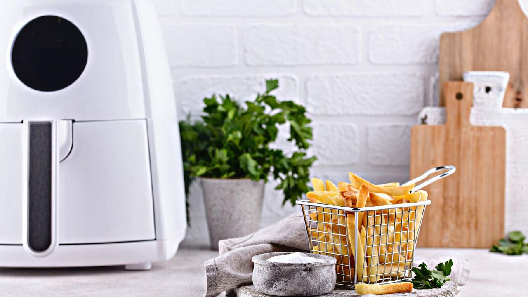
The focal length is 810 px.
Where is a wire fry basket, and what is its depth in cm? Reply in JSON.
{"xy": [371, 240], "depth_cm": 81.6}
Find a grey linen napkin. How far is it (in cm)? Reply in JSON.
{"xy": [249, 248], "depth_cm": 89.9}
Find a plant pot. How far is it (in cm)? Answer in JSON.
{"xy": [232, 207], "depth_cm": 113.3}
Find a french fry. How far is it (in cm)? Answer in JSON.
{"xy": [416, 223], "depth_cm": 83.8}
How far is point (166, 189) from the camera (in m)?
1.016
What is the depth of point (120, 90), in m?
0.987
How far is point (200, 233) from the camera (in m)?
1.278
